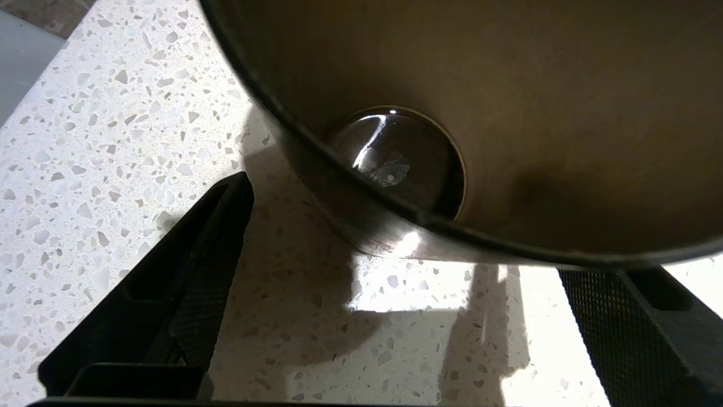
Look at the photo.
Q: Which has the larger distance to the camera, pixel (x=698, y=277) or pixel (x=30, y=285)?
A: Pixel (x=698, y=277)
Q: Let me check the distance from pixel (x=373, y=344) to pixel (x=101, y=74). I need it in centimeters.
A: Around 14.7 cm
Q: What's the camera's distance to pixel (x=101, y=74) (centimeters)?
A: Around 15.2 cm
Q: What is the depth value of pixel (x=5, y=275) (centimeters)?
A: Around 13.3 cm
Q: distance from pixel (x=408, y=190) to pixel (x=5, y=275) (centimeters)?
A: Around 14.5 cm
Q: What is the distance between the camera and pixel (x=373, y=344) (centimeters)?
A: Around 13.9 cm
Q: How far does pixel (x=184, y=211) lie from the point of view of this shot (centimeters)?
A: Around 14.3 cm
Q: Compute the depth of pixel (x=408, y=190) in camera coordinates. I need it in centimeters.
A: Around 15.0 cm
